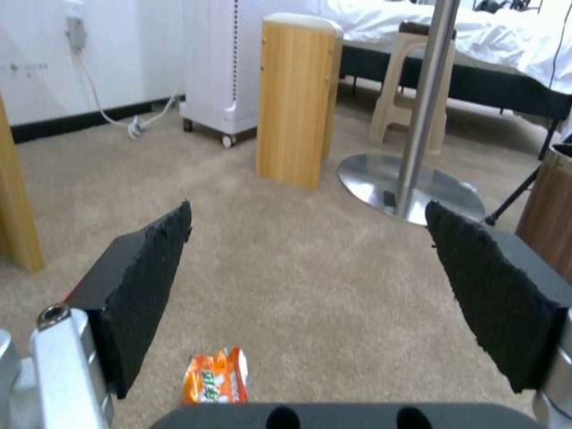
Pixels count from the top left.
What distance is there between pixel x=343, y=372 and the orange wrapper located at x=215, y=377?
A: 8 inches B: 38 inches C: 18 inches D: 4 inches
A
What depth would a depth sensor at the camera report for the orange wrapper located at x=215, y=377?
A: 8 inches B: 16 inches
B
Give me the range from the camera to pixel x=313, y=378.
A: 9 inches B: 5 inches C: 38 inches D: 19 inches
D
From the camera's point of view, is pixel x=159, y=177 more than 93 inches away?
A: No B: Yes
A
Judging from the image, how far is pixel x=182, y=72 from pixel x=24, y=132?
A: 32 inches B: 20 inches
A
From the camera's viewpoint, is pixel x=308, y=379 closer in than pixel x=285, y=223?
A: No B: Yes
B
